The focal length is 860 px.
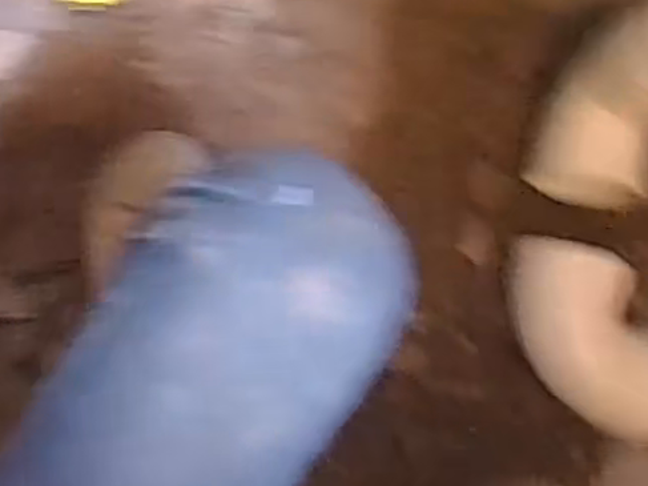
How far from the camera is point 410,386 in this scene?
1.049 metres

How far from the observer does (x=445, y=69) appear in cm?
94.3

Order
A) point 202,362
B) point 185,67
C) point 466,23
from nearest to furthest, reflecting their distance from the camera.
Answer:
point 202,362, point 185,67, point 466,23

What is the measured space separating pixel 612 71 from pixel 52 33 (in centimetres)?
54.1

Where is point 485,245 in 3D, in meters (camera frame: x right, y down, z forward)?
(0.181, 0.003, 1.020)

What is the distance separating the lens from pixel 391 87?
95.1 cm

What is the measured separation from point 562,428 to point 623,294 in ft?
0.576

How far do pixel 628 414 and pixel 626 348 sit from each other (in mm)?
70

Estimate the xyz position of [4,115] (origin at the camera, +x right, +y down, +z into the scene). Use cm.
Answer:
(-27.4, -11.0, 71.2)

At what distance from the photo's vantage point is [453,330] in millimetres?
1039

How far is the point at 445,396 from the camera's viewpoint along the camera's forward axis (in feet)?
3.428

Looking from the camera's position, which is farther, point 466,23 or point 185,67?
point 466,23

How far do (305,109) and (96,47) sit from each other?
19.0cm

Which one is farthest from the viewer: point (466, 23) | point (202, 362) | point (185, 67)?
point (466, 23)

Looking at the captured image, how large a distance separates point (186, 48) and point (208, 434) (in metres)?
0.433

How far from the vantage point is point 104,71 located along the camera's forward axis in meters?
0.734

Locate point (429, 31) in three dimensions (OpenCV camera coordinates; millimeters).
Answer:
(107, -221, 921)

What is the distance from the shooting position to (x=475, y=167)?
991mm

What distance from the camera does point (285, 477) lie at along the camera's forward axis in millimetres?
436

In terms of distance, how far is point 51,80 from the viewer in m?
0.718

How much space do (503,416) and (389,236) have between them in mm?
682

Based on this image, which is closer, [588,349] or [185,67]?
[185,67]

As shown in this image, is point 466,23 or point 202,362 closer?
point 202,362
